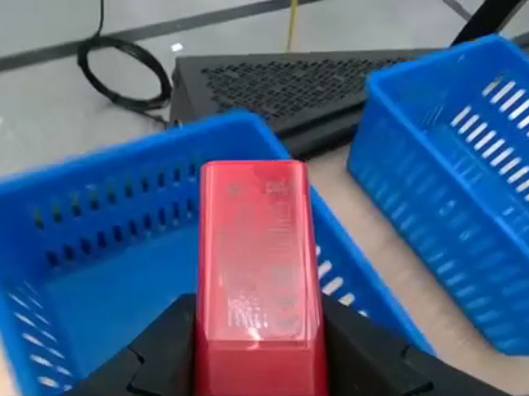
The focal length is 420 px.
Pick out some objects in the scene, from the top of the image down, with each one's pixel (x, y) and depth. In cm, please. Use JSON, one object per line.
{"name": "black perforated metal box", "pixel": [317, 58], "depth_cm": 73.4}
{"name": "black cable", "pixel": [141, 107], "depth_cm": 133.8}

